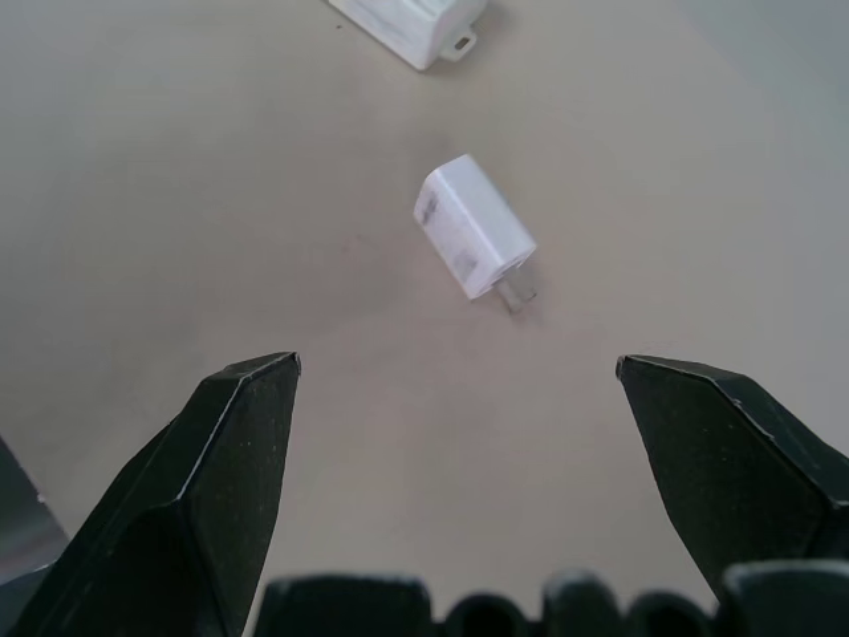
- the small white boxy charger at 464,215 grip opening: 0.04 metres
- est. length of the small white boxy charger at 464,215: 0.07 metres
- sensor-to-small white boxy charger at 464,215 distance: 0.20 metres
